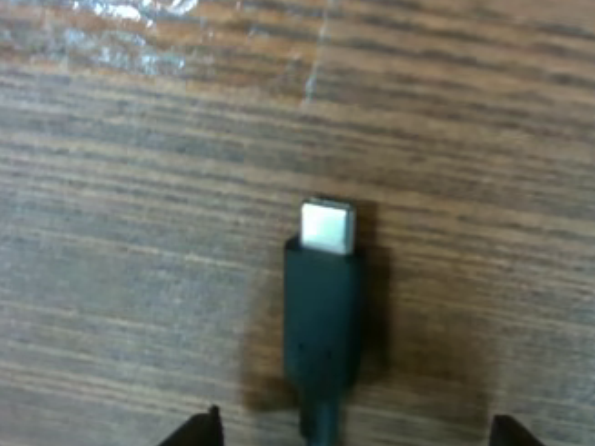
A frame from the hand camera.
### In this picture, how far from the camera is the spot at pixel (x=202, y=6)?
79 millimeters or so.

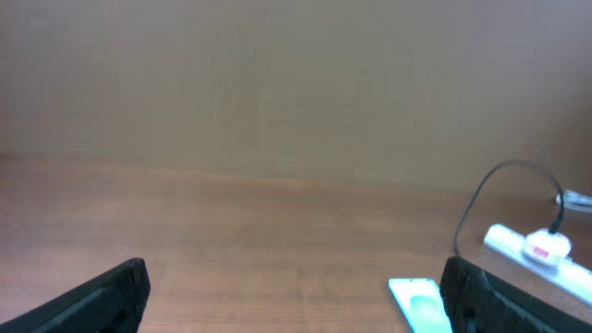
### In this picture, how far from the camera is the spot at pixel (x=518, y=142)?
696 millimeters or so.

